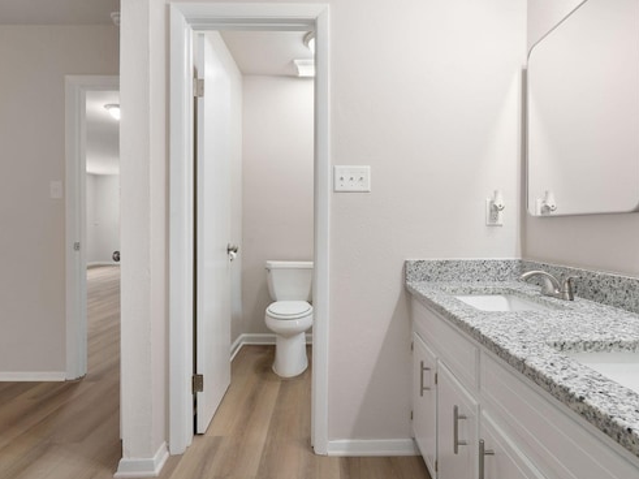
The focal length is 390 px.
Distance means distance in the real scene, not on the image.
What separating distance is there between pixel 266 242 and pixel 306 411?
1557 millimetres

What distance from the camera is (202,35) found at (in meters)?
1.88

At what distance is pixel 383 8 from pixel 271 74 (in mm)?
1763

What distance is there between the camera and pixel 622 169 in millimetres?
1189

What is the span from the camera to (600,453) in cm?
59

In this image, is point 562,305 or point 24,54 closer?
point 562,305

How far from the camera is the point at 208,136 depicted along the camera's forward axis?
2013mm

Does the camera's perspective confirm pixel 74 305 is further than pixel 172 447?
Yes

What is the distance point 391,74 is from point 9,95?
256 cm

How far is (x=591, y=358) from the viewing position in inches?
34.1

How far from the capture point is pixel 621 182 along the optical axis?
120 centimetres

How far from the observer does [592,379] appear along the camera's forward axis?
0.66 meters

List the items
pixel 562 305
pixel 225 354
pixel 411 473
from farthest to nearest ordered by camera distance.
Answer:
pixel 225 354 > pixel 411 473 > pixel 562 305

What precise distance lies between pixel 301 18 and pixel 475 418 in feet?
5.53

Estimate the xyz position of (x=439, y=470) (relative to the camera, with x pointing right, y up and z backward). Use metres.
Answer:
(0.42, -0.81, -1.38)

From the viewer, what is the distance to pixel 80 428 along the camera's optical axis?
2062 mm

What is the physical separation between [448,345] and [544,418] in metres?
0.52

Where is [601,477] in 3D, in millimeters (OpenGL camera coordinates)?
(428, -358, -588)

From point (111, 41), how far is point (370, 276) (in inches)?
93.7

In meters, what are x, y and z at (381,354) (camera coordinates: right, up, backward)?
(0.29, -0.53, -1.79)

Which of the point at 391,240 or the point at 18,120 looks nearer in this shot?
the point at 391,240

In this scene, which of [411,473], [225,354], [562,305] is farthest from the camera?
[225,354]

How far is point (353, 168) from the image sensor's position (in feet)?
5.70
